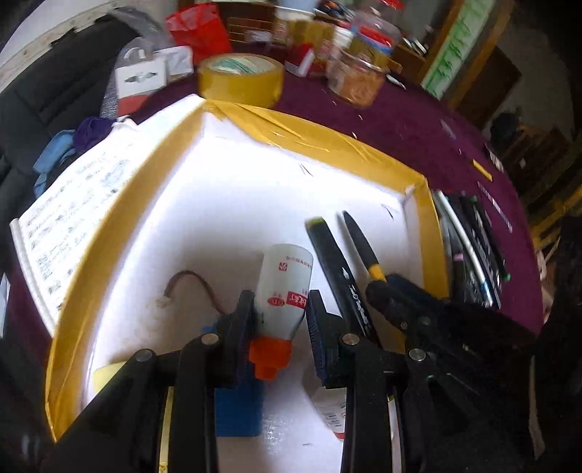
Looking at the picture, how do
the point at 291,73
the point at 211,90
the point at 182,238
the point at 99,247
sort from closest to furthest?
the point at 99,247, the point at 182,238, the point at 211,90, the point at 291,73

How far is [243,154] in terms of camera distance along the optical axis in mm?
189

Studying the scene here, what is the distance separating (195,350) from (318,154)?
7.34 inches

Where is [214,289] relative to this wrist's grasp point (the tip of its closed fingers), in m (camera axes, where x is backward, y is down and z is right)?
(-0.003, -0.003, -0.041)

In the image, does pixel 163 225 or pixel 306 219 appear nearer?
pixel 163 225

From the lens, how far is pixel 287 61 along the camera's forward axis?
0.30 metres

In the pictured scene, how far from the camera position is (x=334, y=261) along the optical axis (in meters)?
0.15

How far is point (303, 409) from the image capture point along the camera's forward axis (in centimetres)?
10.9

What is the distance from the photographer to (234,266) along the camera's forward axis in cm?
14.3

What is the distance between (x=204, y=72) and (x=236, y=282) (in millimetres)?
238

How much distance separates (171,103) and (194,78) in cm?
7.9

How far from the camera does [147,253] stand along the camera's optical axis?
0.433 ft

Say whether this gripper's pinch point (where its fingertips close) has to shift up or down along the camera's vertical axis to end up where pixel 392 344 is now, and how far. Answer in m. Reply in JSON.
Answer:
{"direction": "down", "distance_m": 0.042}

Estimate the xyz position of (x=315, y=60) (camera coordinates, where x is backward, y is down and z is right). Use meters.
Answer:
(-0.280, -0.294, 0.059)

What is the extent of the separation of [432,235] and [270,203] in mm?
140

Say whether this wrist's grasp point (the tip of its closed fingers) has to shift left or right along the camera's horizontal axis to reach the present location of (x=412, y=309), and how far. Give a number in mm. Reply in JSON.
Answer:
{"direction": "right", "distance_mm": 73}

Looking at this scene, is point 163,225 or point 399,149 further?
point 399,149

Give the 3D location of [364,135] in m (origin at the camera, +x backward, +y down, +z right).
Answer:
(-0.260, -0.137, 0.112)

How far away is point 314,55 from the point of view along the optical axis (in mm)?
271

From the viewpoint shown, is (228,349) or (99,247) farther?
(99,247)

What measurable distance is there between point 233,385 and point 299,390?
0.238 feet

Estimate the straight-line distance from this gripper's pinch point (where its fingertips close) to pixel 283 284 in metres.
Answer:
0.03

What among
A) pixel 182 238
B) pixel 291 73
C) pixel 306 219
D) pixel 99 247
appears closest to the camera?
pixel 99 247

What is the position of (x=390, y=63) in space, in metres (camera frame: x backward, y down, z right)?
(-0.779, -0.904, 0.570)

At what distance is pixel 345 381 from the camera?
0.06 metres

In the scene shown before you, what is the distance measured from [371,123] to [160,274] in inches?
12.80

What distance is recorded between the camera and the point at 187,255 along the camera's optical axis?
0.455 ft
